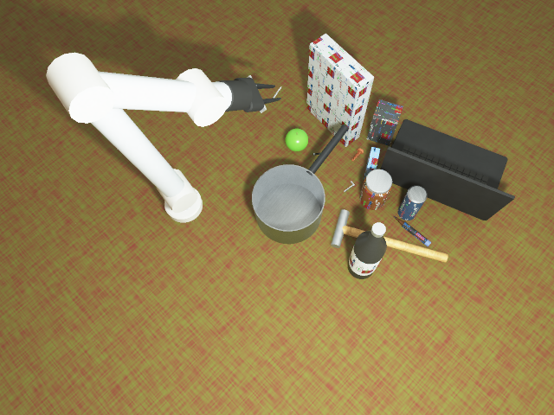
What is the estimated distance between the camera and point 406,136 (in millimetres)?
1483

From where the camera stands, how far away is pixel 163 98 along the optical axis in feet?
3.018

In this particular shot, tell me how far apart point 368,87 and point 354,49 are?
0.443 metres

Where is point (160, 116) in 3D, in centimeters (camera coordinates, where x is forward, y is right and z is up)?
(155.2, -37.8, 29.7)

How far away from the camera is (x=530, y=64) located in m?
1.590

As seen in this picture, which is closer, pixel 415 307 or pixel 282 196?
pixel 415 307

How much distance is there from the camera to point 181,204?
1304mm

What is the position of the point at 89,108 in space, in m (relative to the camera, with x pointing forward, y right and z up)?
(0.826, -0.324, 0.171)

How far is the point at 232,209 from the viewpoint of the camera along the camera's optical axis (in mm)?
1416

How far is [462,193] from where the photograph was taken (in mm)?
1277

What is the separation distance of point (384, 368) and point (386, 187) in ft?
1.561

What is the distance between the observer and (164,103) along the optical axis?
36.53 inches

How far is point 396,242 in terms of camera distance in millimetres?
1335

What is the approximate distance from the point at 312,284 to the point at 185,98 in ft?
2.079

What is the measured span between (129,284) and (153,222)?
190 millimetres

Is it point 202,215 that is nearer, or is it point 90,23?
point 202,215

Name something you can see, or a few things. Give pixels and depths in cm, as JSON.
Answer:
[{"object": "pot", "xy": [292, 199], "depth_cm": 141.9}, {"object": "hammer", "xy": [391, 242], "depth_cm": 133.6}, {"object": "marker", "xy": [414, 232], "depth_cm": 135.5}, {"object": "bottle", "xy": [367, 252], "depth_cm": 113.7}]

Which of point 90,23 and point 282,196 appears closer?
point 282,196
